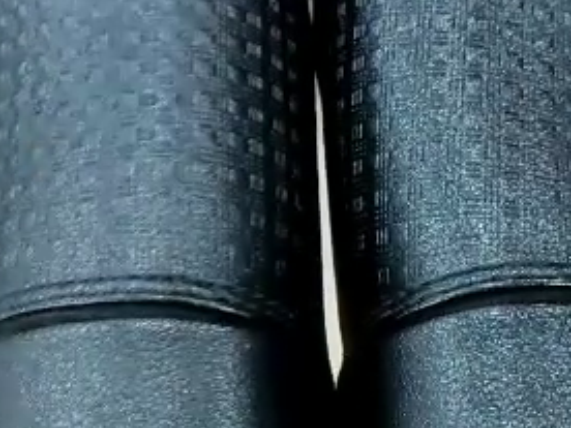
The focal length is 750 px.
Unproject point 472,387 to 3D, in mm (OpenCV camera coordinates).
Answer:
(28, 26, 108)

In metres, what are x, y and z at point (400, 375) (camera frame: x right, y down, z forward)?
(0.018, 0.026, 0.116)

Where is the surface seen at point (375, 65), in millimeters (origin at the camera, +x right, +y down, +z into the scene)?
(15, -26, 127)

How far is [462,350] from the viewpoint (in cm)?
11.1

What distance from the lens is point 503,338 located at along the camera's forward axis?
0.357 feet

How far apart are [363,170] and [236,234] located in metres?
0.026

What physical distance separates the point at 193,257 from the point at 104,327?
0.017 meters

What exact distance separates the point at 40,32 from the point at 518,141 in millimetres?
81

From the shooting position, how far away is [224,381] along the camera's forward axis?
10.9cm

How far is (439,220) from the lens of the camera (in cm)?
11.7

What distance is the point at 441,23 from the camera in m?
0.121

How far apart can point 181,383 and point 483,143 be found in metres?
0.060

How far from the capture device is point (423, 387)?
11.3 centimetres

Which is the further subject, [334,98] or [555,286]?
[334,98]

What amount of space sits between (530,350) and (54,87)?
8.5 cm

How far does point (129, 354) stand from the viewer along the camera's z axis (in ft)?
0.351

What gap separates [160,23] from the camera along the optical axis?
119 mm

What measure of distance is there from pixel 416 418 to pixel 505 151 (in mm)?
44

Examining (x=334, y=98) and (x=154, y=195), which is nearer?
(x=154, y=195)

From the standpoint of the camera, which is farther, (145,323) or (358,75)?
(358,75)

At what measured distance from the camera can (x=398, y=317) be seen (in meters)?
0.119
